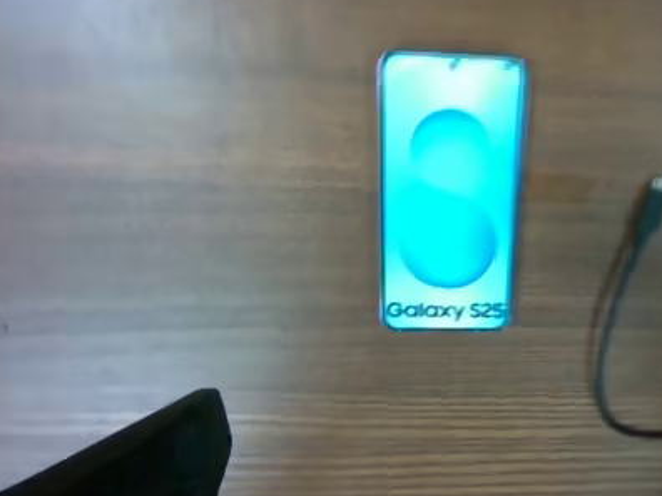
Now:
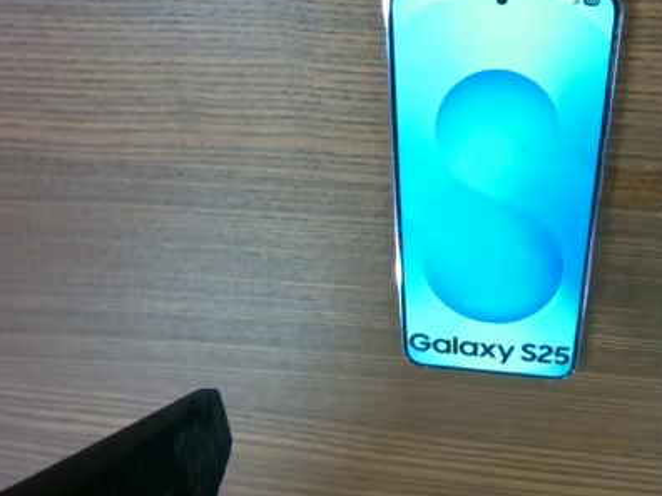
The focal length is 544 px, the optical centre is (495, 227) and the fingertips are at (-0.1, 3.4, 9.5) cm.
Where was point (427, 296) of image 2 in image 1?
[400, 270]
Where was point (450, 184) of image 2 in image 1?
[418, 185]
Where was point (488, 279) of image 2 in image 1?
[445, 254]
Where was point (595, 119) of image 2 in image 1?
[513, 140]
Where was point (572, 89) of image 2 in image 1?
[497, 121]
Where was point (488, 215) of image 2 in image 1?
[444, 206]
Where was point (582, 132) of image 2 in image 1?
[504, 149]
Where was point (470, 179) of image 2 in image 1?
[432, 181]
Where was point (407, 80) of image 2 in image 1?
[391, 117]
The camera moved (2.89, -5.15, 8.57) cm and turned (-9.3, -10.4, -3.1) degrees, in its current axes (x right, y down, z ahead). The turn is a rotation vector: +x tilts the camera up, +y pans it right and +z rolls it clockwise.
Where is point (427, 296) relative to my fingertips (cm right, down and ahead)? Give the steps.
In image 1: (400, 270)
Lens distortion: small
Corrected for the turn = (400, 270) rotated by (9.3, 10.4, 3.1) degrees = (500, 179)
Disparity in y = 179 − 296 = -117 px
Pixels from centre = 179 − 227 = -48 px
Depth = (focal length × move down − pixels from centre × move ahead) ÷ disparity = (544 × (-5.15) − (-48) × 8.57) ÷ (-117) = (-2801.6 − (-411.36)) ÷ (-117) = -2390.24 ÷ (-117) = 20.4 cm
Right of the camera = (x − centre x) × depth ÷ focal length = (427 − 495) × 20.4 ÷ 544 = -2.5 cm
Down from the camera = (y − centre y) × depth ÷ focal length = (296 − 227) × 20.4 ÷ 544 = 2.6 cm
From the fingertips = (right, down, depth) − fingertips = (-2.5, 2.6, 20.4) − (-0.1, 3.4, 9.5) = (-2.4, -0.8, 10.9) cm
Between the fingers? no
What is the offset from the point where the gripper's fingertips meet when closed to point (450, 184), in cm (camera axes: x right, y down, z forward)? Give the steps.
In image 1: (418, 185)
Lens distortion: small
Corrected for the turn = (418, 185) rotated by (9.3, 10.4, 3.1) degrees = (522, 93)
Disparity in y = 93 − 184 = -91 px
Pixels from centre = 93 − 227 = -134 px
Depth = (focal length × move down − pixels from centre × move ahead) ÷ disparity = (544 × (-5.15) − (-134) × 8.57) ÷ (-91) = (-2801.6 − (-1148.38)) ÷ (-91) = -1653.22 ÷ (-91) = 18.2 cm
Right of the camera = (x − centre x) × depth ÷ focal length = (450 − 495) × 18.2 ÷ 544 = -1.5 cm
Down from the camera = (y − centre y) × depth ÷ focal length = (184 − 227) × 18.2 ÷ 544 = -1.4 cm
From the fingertips = (right, down, depth) − fingertips = (-1.5, -1.4, 18.2) − (-0.1, 3.4, 9.5) = (-1.4, -4.8, 8.7) cm
Between the fingers? no
